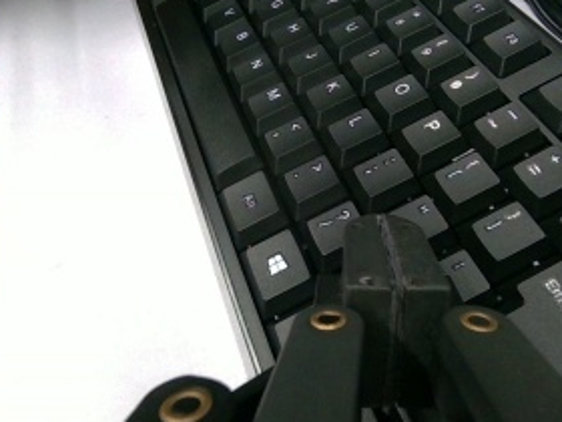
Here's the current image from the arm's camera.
Input: I need the actual distance from pixel [350, 145] to pixel [147, 41], not the on-screen one. (Unit: inches) No need to be exact. Number only.
Output: 6
Input: I need the actual distance from pixel [105, 41] to pixel [292, 308], not the on-screen one. (Unit: inches) No need to be exact. Number only.
Output: 7
Input: I need the actual distance from pixel [121, 79] to pixel [298, 342], not the on-screen one. (Unit: inches) No need to be exact. Number only.
Output: 7
Input: What's the range from the camera to pixel [147, 41] in inches? No need to be exact. Number only.
Output: 9
Input: I'd like to know which is nearer the camera: pixel [121, 79] or pixel [350, 145].
Output: pixel [350, 145]
Input: What is the distance between the camera and pixel [105, 41] in inches? No need to be exact. Number only.
Output: 9
Input: Checking: how far is pixel [372, 63] from my camera right now in inches? No need to be exact. Number only.
Output: 6
